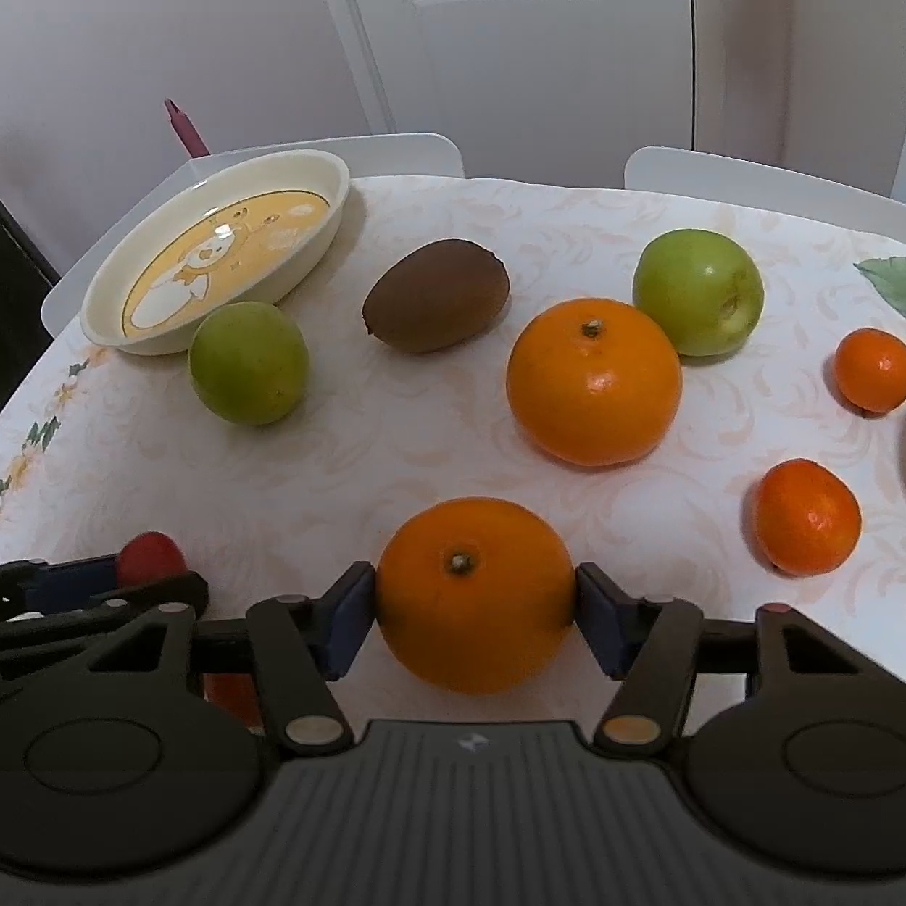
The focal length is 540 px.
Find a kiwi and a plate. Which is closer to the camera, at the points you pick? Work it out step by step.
Kiwi: at (437, 296), depth ~ 21.8 cm
Plate: at (102, 305), depth ~ 29.7 cm
Comparison: 21.8 < 29.7
Closer: kiwi
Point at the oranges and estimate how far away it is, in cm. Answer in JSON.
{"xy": [595, 381], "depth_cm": 16.2}
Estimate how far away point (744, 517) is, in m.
0.170
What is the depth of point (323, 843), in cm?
3.9
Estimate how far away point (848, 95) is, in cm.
35.3
